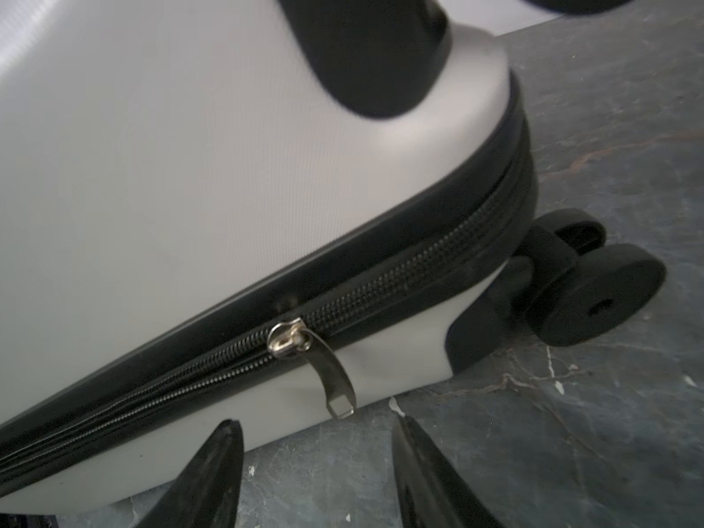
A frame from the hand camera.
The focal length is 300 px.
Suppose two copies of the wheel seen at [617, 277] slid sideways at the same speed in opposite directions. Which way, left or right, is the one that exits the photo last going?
left

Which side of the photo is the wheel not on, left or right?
left

